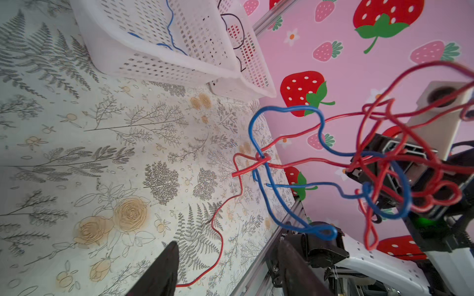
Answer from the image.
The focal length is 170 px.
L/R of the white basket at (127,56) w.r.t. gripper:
left
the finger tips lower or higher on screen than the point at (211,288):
higher
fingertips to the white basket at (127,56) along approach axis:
0.165 m
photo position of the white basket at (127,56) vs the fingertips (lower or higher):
higher
